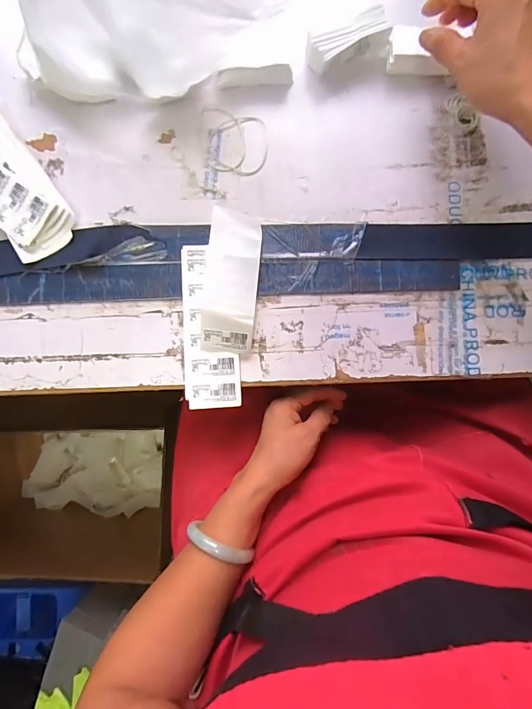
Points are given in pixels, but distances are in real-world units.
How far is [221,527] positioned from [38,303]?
0.952ft

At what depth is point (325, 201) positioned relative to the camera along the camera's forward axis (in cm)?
39.0

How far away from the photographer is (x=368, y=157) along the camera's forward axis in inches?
15.52

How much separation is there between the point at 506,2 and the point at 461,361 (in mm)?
285

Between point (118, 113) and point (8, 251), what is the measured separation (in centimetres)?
18.5

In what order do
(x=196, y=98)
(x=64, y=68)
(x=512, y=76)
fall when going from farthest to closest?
(x=196, y=98), (x=64, y=68), (x=512, y=76)

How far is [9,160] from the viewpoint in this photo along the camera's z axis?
377mm

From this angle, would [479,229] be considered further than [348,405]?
No

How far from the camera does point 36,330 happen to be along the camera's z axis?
382mm

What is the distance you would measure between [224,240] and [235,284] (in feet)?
0.15

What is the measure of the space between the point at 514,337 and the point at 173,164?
391 mm

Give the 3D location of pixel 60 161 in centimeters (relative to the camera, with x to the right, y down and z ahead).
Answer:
(-21.6, -20.3, 39.2)

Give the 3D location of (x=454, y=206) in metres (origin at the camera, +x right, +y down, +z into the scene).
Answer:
(0.196, -0.154, 0.386)

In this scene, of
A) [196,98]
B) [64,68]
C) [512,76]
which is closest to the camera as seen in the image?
[512,76]

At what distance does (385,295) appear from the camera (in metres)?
0.38

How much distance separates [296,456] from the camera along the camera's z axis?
1.209 ft

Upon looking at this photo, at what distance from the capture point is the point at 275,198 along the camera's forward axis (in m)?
0.39

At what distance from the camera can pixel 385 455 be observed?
39.0cm

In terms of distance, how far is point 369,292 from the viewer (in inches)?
15.01

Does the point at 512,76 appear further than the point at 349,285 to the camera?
No

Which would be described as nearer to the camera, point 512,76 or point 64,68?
point 512,76

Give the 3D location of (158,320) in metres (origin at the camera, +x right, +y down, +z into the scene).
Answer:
(-0.110, -0.035, 0.382)

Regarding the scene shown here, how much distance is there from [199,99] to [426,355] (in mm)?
354
